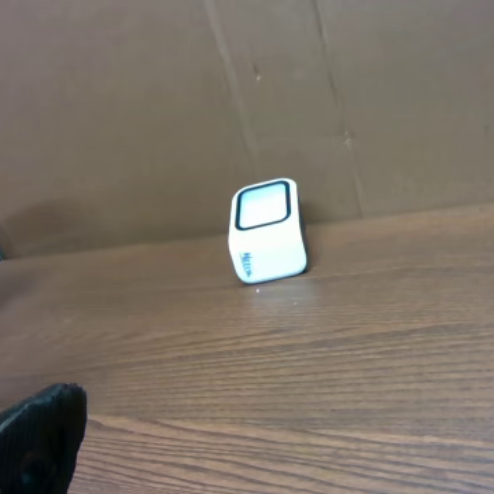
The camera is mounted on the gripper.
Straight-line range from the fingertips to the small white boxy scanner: 0.444m.
